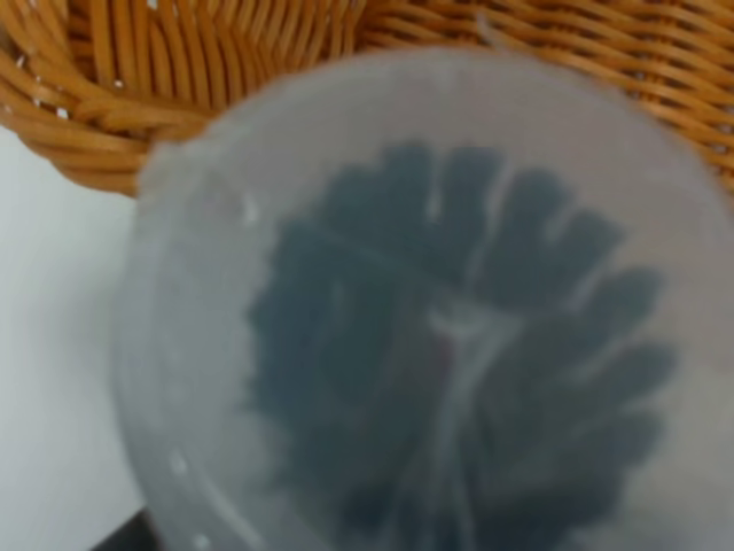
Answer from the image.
Check the photo: how much farther is pixel [44, 280] than pixel [153, 49], in cm?
Answer: about 5.9 centimeters
Check the photo: how much farther is pixel [76, 262] than pixel [37, 25], in cm?
Answer: about 7.7 centimeters
I'd like the distance from the camera to pixel [48, 273]. I need it in cm.
Answer: about 20.8 centimeters
Estimate the distance from the camera to pixel [640, 64]. I need it in cm.
Answer: about 20.1 centimeters
